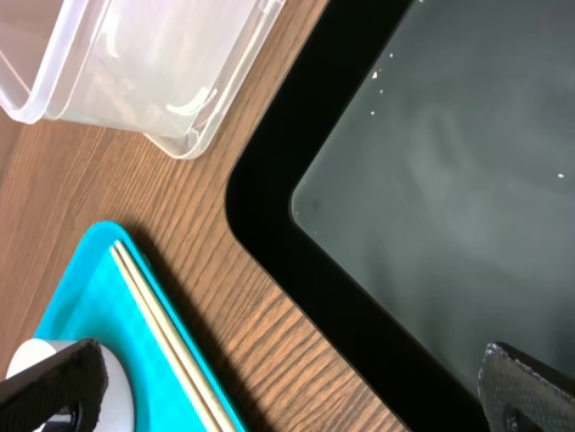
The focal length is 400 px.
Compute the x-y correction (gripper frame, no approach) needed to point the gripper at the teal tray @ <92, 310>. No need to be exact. left by 17 centimeters, down by 14 centimeters
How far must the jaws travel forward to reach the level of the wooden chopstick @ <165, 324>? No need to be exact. 14 centimeters
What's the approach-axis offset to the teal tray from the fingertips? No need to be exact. 19 centimeters
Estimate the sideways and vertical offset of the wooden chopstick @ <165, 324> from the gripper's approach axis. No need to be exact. left by 8 centimeters, down by 10 centimeters
